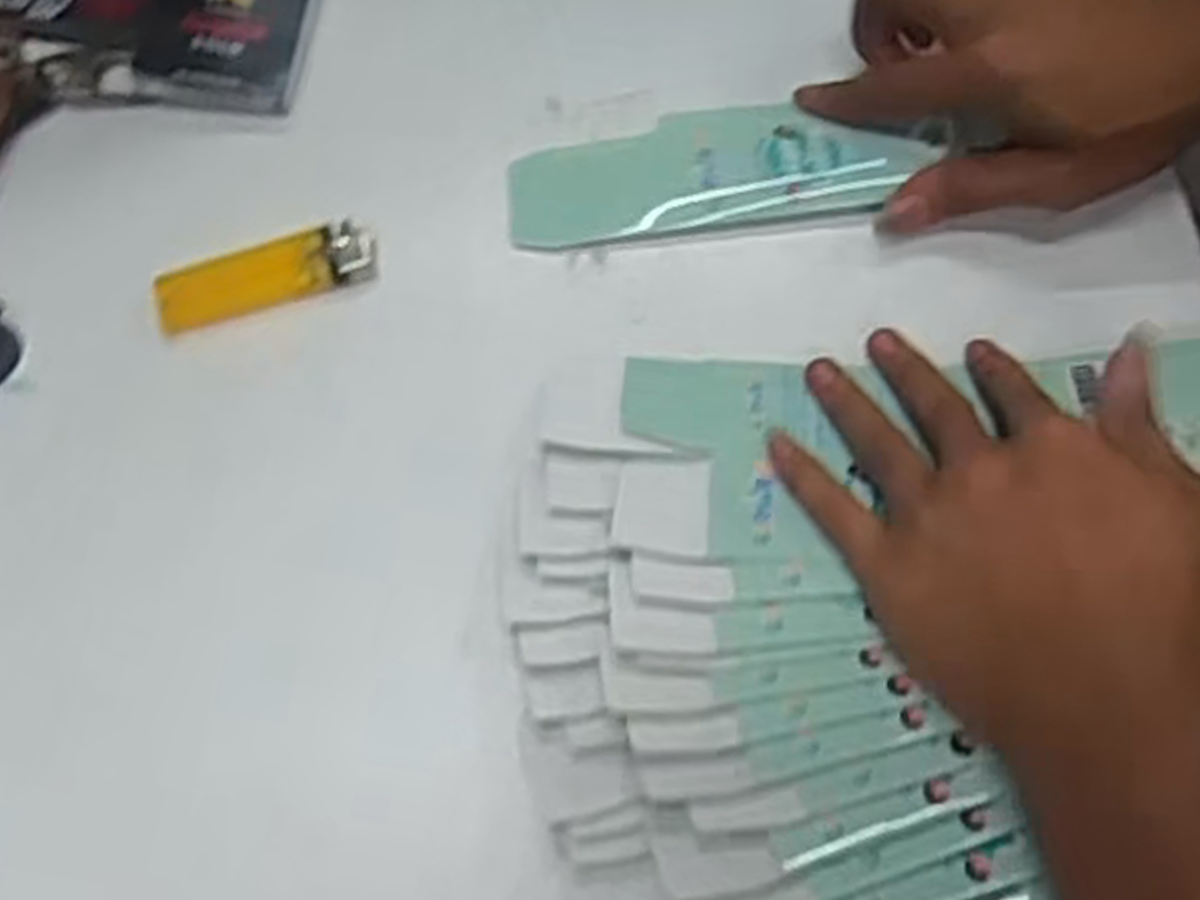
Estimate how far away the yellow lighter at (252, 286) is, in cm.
50.8
